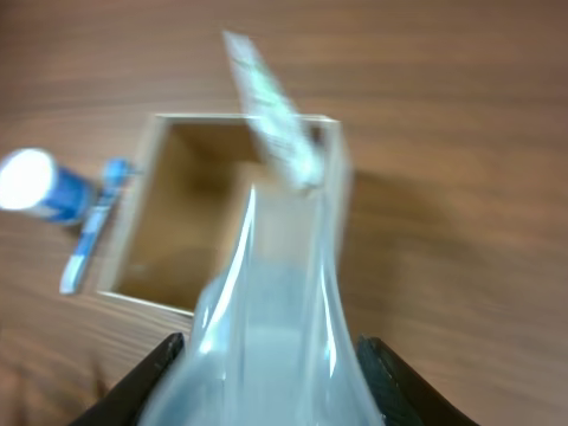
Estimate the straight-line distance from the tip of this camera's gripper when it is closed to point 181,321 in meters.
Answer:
0.362

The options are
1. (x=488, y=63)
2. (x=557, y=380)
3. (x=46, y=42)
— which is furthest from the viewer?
(x=46, y=42)

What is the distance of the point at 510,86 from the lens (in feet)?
1.310

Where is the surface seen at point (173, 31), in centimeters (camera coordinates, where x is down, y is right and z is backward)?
(-27.7, -16.8, -58.0)

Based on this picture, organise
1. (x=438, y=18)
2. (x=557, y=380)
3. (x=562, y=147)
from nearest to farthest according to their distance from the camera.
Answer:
1. (x=557, y=380)
2. (x=562, y=147)
3. (x=438, y=18)

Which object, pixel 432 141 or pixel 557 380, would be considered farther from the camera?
pixel 432 141

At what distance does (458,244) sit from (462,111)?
0.475 ft

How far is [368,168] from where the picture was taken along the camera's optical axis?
1.372 ft

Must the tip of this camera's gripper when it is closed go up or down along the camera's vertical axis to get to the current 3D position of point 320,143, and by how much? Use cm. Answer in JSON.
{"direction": "up", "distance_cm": 9.6}

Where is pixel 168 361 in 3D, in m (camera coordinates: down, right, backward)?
(0.030, -0.023, -0.077)

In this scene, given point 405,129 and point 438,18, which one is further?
point 438,18

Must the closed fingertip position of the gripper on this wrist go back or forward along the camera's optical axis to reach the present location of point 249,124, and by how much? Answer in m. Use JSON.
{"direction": "forward", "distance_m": 0.279}

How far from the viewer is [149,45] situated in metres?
0.585

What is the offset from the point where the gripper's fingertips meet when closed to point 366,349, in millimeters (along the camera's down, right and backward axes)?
(-4, 19, 8)

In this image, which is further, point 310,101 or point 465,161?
point 310,101

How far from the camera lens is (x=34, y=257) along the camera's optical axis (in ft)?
1.711

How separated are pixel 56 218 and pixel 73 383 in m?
0.203

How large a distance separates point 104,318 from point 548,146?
0.518 metres

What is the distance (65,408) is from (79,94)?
449mm

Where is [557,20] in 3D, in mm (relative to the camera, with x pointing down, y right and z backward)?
(-205, 293, -406)

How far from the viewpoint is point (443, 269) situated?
365mm

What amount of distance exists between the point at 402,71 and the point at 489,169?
15.1 cm

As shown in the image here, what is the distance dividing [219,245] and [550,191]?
0.340 m

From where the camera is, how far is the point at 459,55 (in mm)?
427

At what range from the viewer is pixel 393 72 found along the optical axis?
0.446 meters

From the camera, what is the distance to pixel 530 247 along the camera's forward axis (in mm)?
348

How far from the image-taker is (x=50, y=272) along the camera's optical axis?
1.659ft
